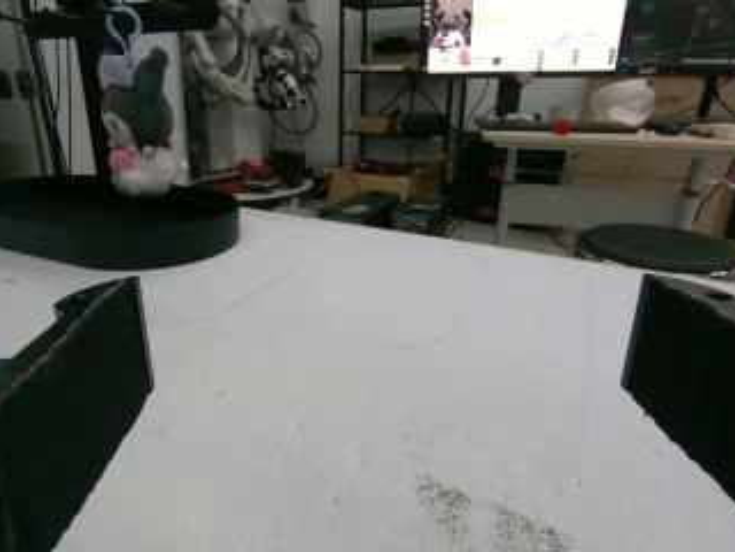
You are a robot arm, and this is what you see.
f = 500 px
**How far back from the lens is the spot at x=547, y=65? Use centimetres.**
159.2

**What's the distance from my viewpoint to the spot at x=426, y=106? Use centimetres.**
320.1

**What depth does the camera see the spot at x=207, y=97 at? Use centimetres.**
284.1

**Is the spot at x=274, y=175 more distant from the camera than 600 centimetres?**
No.

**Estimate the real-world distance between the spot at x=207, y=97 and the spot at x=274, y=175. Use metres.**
0.588

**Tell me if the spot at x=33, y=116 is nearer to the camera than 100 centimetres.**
No.

